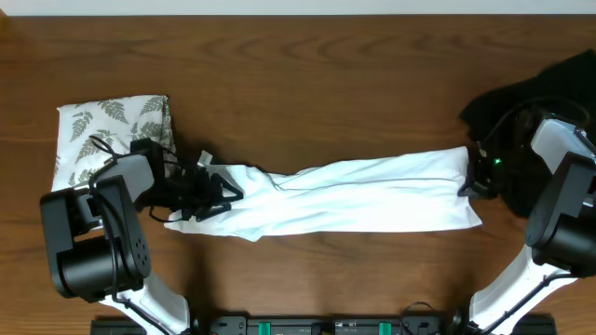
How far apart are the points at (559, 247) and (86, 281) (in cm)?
55.0
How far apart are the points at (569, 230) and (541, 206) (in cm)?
4.5
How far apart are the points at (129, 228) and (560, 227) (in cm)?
50.4
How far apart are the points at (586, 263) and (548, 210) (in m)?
0.077
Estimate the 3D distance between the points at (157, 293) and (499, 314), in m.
0.501
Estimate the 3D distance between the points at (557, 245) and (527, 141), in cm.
25.3
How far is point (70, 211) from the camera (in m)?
0.516
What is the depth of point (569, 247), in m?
0.503
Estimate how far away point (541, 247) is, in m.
0.517
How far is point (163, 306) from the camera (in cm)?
61.2
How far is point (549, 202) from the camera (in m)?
0.516
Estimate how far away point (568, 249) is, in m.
0.505
